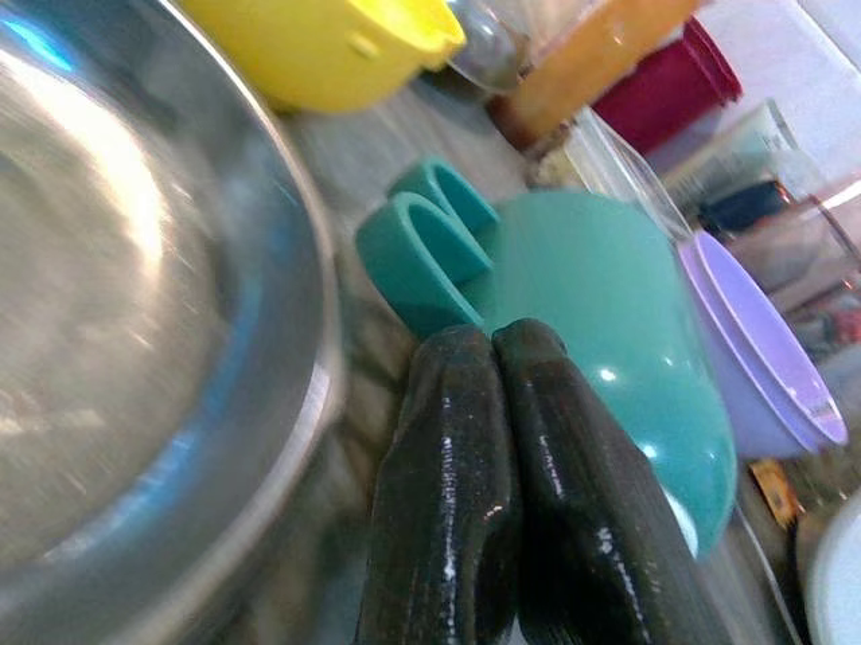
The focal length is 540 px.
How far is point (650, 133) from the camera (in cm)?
57.9
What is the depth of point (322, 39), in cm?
15.0
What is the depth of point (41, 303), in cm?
10.6
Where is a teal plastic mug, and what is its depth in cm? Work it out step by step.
Location: (579, 262)
Opposite edges: (404, 177), (729, 425)
Apparent size = sqrt((729 - 404)^2 + (425 - 177)^2) = 409 px
Physical size: about 10.5 cm
Distance from the camera = focal length * physical size / apparent size = 540 * 10.5 / 409 = 13.9 cm
